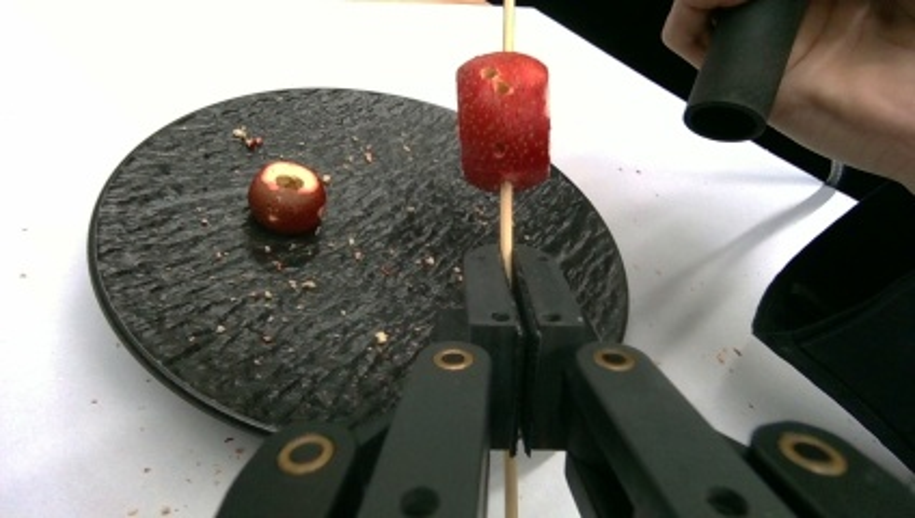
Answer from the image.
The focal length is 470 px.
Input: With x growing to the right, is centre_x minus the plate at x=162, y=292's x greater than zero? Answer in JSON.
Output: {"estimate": "yes"}
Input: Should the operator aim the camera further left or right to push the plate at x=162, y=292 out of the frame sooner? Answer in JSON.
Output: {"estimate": "right"}
